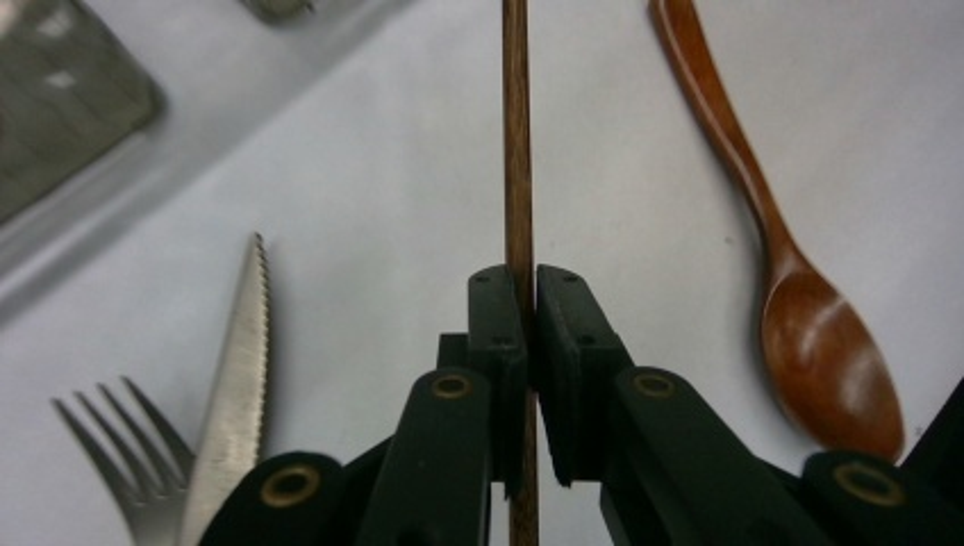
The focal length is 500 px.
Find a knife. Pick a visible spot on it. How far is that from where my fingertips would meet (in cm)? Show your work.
Where the fingertips would meet: pixel (523, 306), depth ≈ 11.4 cm
Knife: pixel (226, 460), depth ≈ 14.4 cm
Ahead = object depth − fingertip depth = 14.4 − 11.4 = 3.0 cm
Right of the fingertips ≈ -8.5 cm
Down from the fingertips ≈ 4.7 cm
Total distance = √(ahead² + right² + down²) = √(3.0² + (-8.5)² + 4.7²) = 10.2 cm
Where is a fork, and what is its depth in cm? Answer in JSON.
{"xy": [148, 494], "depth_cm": 13.8}
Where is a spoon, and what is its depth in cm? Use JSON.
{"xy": [821, 356], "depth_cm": 15.7}
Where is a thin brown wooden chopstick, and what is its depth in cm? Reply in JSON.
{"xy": [524, 515], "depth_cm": 9.4}
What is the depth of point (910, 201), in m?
0.194
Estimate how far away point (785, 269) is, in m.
0.169
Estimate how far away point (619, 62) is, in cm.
18.7
